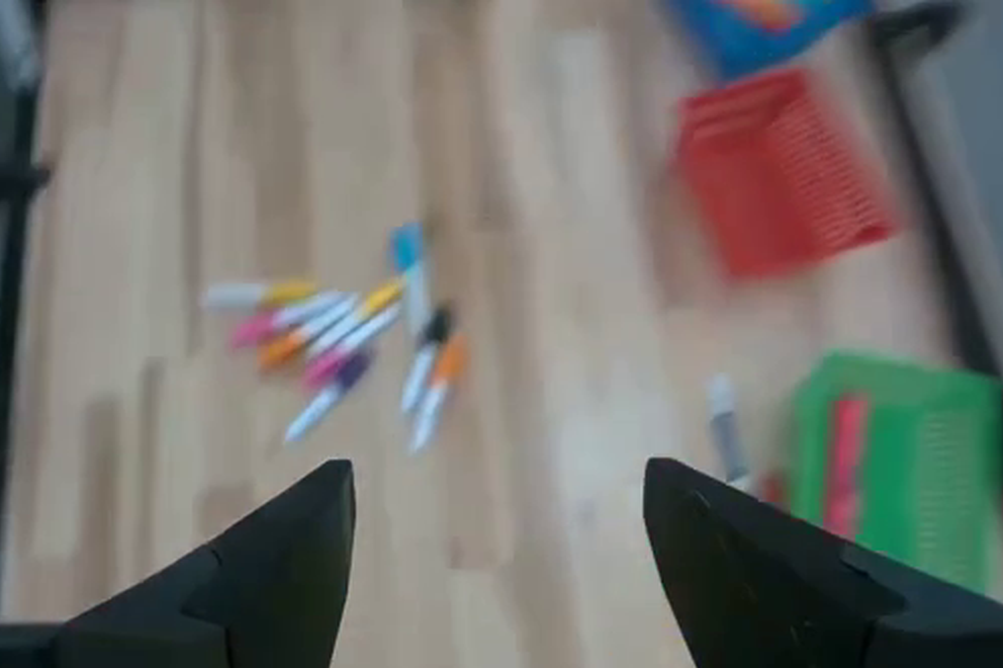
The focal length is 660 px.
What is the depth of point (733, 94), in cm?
50.5
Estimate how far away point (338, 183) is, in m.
0.541
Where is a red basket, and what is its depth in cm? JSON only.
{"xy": [787, 201], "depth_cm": 53.1}
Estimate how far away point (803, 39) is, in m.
0.528
